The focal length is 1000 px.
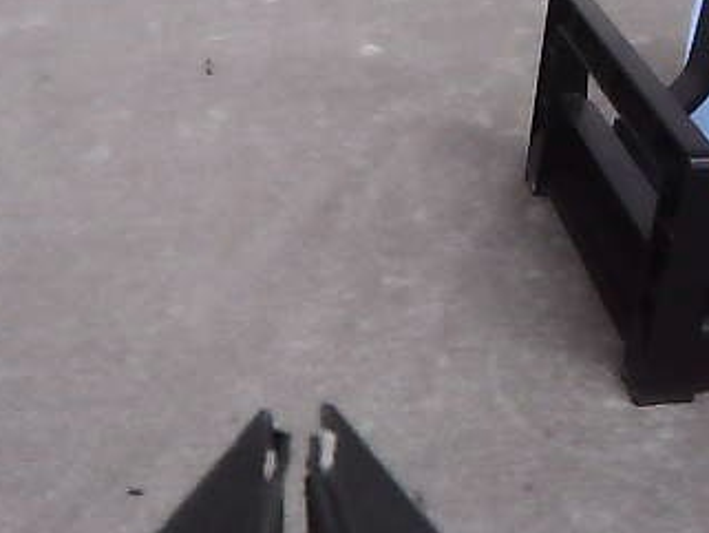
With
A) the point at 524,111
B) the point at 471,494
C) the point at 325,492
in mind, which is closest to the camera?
the point at 325,492

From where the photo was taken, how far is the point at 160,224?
355mm

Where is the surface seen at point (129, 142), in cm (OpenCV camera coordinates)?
(-9.1, -5.0, 40.0)

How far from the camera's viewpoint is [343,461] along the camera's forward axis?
11.1cm

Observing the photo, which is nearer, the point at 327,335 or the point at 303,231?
the point at 327,335

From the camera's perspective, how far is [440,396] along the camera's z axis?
0.289 meters

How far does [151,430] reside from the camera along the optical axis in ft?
0.909

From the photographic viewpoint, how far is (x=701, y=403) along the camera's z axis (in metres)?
0.290

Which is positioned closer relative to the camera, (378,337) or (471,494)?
(471,494)

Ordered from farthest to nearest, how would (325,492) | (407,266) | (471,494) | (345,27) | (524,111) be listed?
(345,27)
(524,111)
(407,266)
(471,494)
(325,492)

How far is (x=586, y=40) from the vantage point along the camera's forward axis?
311 millimetres

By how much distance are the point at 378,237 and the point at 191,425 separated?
0.104 metres

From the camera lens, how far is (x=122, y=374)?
29.4cm

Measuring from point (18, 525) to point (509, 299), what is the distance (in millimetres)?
161

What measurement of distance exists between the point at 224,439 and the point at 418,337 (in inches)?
2.74

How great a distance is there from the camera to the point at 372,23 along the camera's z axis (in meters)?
0.494

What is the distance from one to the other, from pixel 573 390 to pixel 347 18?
26.9 cm

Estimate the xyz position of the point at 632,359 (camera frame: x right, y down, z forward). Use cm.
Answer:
(7.8, 2.6, 28.9)

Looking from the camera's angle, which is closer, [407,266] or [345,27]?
[407,266]

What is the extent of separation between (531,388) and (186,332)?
104 millimetres

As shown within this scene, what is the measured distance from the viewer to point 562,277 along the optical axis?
334mm

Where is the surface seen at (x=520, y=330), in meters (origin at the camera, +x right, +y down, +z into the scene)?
(0.050, 0.019, 0.312)

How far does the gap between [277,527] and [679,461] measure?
19.9 centimetres
